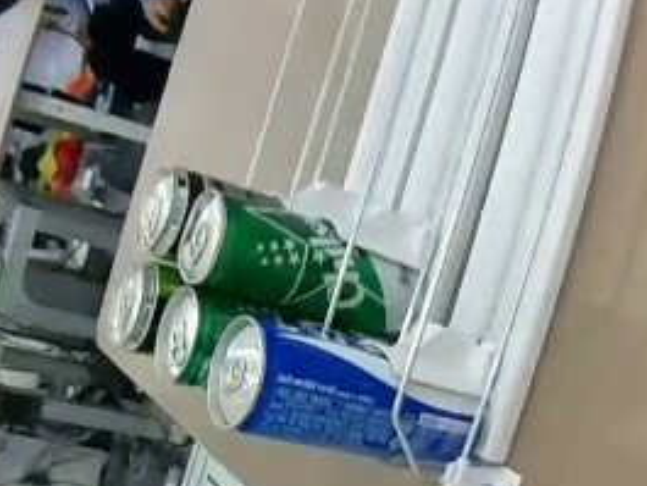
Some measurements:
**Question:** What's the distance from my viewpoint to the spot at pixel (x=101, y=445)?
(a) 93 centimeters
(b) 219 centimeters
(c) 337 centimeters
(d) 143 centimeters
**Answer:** c

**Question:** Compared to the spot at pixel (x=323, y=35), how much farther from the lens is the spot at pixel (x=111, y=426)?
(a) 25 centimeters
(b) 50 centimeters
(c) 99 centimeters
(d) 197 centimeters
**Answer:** d

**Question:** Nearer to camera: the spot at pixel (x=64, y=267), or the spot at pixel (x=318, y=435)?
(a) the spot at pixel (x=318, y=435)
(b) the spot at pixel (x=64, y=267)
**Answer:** a

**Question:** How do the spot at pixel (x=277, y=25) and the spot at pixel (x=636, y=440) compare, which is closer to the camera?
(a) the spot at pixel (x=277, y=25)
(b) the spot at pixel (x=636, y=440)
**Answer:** b

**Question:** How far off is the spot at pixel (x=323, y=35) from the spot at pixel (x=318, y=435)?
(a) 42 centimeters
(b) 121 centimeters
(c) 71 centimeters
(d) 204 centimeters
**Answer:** a

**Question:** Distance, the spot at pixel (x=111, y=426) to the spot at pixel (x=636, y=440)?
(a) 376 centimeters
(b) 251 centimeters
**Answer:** b

